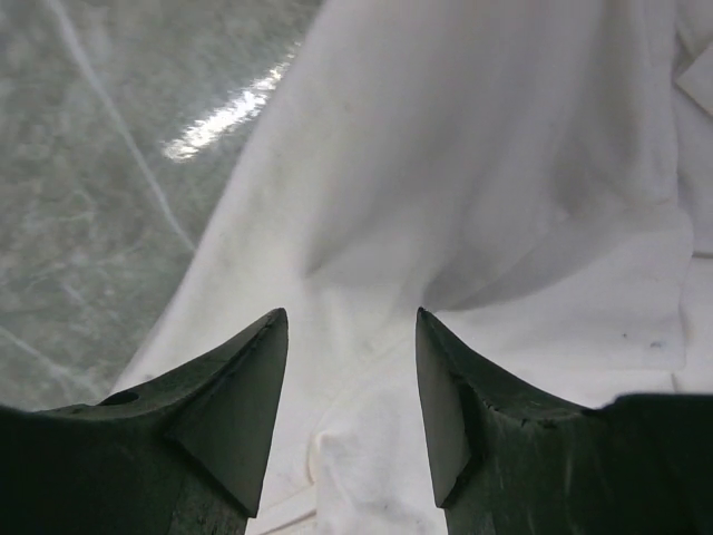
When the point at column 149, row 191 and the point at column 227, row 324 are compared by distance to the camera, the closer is the point at column 149, row 191.
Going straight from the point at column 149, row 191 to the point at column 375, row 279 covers 3.6 inches.
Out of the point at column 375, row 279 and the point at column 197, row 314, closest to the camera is the point at column 375, row 279.
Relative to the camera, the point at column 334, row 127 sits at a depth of 5.5 inches.
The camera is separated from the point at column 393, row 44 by 4.9 inches.
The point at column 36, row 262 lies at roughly 7.8 inches from the camera.
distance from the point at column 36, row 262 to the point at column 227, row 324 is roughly 3.6 inches
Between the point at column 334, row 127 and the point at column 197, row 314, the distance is 4.4 inches.
